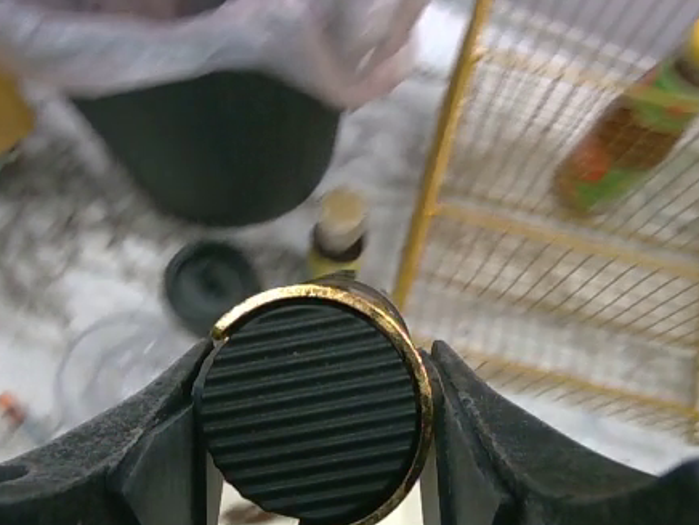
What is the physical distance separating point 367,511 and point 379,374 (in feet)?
0.079

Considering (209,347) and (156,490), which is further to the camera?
(209,347)

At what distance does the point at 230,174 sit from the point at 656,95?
0.847 feet

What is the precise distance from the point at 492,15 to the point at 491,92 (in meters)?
0.088

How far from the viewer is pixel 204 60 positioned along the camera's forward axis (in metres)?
0.250

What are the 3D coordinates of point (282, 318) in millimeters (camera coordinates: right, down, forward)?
(-12, 10, 111)

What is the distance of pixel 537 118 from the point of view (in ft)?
1.856

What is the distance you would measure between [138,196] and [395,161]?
21.9cm

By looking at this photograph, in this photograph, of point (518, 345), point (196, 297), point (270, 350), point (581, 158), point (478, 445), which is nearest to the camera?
point (478, 445)

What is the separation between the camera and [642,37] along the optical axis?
1.880ft

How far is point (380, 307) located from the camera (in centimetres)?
11.7

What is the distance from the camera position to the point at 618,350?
1.649ft

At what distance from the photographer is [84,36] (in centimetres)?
24.9

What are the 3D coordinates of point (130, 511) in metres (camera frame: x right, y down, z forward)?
(-0.026, 0.030, 0.074)

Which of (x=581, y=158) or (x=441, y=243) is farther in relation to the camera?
(x=441, y=243)

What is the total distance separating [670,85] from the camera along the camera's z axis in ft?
1.160

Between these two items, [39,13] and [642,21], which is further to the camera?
[642,21]

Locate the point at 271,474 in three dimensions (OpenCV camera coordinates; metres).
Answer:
(-0.014, 0.037, 0.110)

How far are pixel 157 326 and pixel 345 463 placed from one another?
41.1 centimetres

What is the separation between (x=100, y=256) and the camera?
1.669 feet

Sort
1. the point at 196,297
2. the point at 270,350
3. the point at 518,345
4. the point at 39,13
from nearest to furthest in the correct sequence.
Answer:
the point at 270,350, the point at 39,13, the point at 196,297, the point at 518,345

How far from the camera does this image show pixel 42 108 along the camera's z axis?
54.7 cm

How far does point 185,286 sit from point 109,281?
143 millimetres
